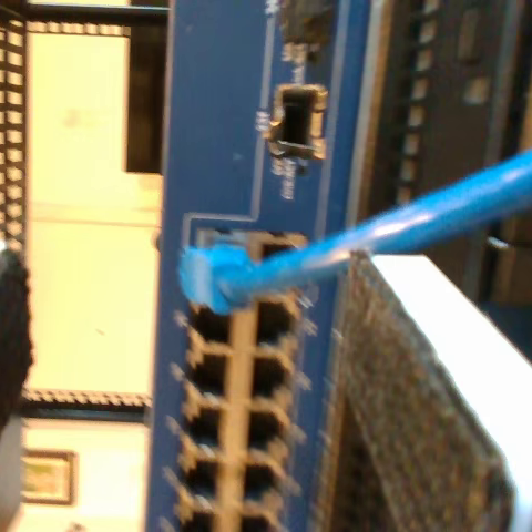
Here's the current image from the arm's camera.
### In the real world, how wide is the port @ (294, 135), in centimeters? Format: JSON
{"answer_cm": 1.1}

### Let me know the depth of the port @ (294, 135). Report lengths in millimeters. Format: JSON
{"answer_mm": 151}

